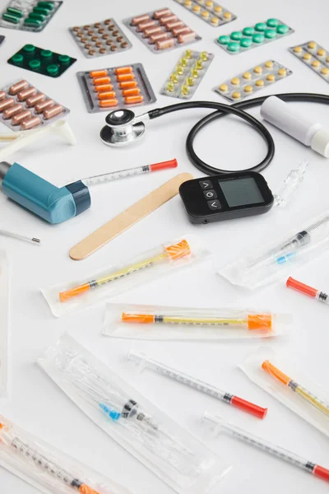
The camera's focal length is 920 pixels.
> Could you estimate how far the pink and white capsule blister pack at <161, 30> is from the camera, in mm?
1121 millimetres
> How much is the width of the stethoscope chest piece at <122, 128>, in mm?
47 millimetres
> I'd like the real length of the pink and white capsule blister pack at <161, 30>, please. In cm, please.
9.5 centimetres
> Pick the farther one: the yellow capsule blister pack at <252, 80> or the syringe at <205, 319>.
the yellow capsule blister pack
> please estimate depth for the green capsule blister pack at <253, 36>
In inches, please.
43.7 inches
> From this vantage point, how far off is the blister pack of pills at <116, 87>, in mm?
1051 millimetres
